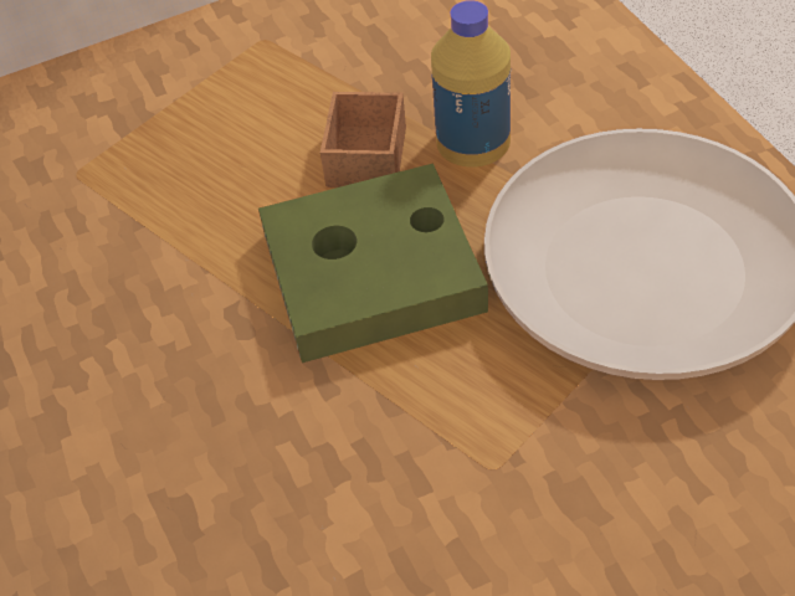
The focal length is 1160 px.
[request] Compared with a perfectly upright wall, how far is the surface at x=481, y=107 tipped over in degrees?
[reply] around 0°
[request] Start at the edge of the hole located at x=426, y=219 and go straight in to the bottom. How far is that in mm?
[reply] around 26 millimetres
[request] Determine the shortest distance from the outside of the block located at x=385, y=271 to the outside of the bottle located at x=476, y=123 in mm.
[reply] around 36 millimetres
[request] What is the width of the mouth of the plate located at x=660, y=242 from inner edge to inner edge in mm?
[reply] around 244 millimetres
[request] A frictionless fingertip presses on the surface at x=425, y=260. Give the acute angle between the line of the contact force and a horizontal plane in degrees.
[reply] around 90°
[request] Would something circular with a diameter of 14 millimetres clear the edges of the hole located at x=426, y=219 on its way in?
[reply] yep
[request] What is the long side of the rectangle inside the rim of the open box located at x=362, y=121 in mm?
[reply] around 70 millimetres
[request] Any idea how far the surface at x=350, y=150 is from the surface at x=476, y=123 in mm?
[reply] around 107 millimetres
